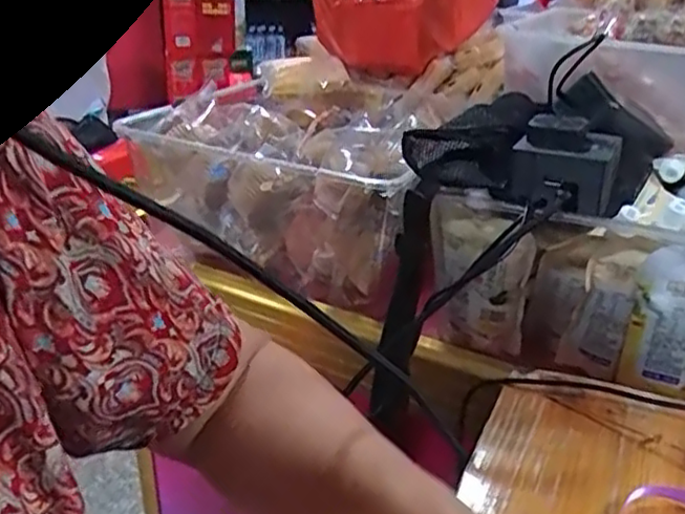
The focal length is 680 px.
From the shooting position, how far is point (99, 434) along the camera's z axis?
310 mm

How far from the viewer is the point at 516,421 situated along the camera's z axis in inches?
17.01

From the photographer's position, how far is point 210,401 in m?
0.344

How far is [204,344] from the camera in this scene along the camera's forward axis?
0.331 m

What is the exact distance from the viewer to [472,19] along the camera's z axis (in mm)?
857

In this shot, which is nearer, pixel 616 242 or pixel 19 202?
pixel 19 202

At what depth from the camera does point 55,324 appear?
267mm

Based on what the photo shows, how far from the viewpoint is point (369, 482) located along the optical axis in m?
0.276

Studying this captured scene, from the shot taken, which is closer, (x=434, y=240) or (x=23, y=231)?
(x=23, y=231)

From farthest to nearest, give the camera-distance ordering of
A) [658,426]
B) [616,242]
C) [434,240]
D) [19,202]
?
[434,240], [616,242], [658,426], [19,202]

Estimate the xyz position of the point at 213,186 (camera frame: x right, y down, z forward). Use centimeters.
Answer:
(-12.3, -6.8, 65.7)

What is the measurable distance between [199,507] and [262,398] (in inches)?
23.43

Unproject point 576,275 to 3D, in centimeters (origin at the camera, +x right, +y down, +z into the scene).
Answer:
(18.2, 1.4, 52.5)

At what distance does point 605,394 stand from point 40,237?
0.352 metres

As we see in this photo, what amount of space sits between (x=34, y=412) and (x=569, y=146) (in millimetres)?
394

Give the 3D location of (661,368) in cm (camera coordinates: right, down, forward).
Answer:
(24.1, 8.4, 50.9)

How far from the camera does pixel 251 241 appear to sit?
667 millimetres

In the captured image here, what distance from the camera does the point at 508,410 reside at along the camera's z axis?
447 mm

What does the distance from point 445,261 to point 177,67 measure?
2080mm

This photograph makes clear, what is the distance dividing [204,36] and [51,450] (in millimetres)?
2303

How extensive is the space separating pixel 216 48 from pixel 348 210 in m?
1.958

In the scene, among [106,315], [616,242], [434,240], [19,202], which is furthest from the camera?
[434,240]

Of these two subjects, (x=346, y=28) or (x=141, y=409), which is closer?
(x=141, y=409)
